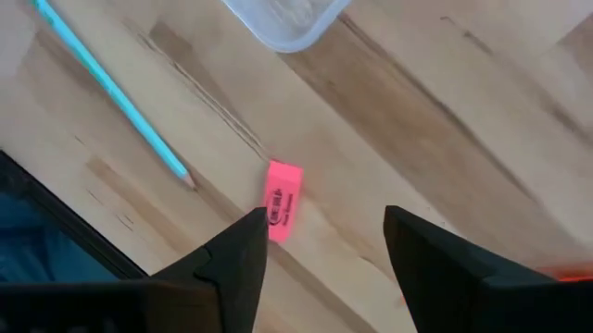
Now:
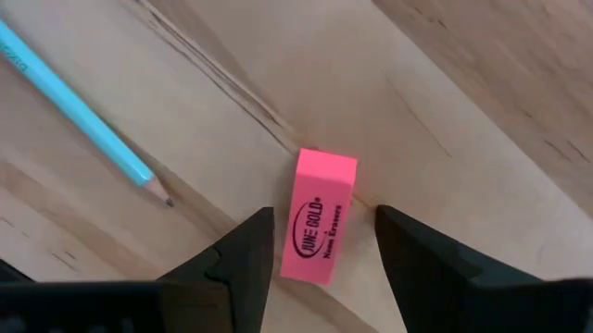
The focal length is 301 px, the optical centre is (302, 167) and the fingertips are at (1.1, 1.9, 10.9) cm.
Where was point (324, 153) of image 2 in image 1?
[284, 164]
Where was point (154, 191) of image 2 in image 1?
[186, 181]
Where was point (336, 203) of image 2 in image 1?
[290, 192]
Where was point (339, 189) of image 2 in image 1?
[292, 184]
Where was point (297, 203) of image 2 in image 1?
[268, 191]
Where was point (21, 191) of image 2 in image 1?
[105, 177]
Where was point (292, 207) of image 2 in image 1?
[265, 193]
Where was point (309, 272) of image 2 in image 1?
[274, 234]
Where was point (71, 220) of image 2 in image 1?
[134, 197]
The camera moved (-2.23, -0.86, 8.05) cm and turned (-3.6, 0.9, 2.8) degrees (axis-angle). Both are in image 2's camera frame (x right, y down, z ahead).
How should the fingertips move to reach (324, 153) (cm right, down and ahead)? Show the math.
In image 1: (284, 164)
Lens distortion: small
With the camera's turn undone = (284, 164) rotated by (3.6, -0.9, -2.8) degrees = (279, 146)
Disparity in x = 279 - 324 = -45 px
Pixels from centre = 279 - 302 = -23 px
Depth = (focal length * move right - pixels from centre * move ahead) / disparity = (301 * (-2.23) - (-23) * 8.05) / (-45) = (-671.23 - (-185.15)) / (-45) = -486.08 / (-45) = 10.8 cm
Right of the camera = (x - centre x) * depth / focal length = (324 - 302) * 10.8 / 301 = 0.8 cm
Down from the camera = (y - centre y) * depth / focal length = (153 - 167) * 10.8 / 301 = -0.5 cm
Offset = (right, down, depth) - fingertips = (0.8, -0.5, 10.8) - (1.1, 1.9, 10.9) = (-0.3, -2.4, -0.1) cm
Would the fingertips close on that exact spot? no
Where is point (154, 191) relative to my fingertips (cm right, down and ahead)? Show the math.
In image 1: (186, 181)
Lens distortion: small
With the camera's turn undone = (186, 181) rotated by (3.6, -0.9, -2.8) degrees = (181, 168)
Disparity in x = 181 - 154 = 27 px
Pixels from centre = 181 - 302 = -121 px
Depth = (focal length * move right - pixels from centre * move ahead) / disparity = (301 * (-2.23) - (-121) * 8.05) / 27 = (-671.23 - (-974.05)) / 27 = 302.82 / 27 = 11.2 cm
Right of the camera = (x - centre x) * depth / focal length = (154 - 302) * 11.2 / 301 = -5.5 cm
Down from the camera = (y - centre y) * depth / focal length = (191 - 167) * 11.2 / 301 = 0.9 cm
Offset = (right, down, depth) - fingertips = (-5.5, 0.9, 11.2) - (1.1, 1.9, 10.9) = (-6.6, -1.0, 0.3) cm
Would the fingertips close on that exact spot? no
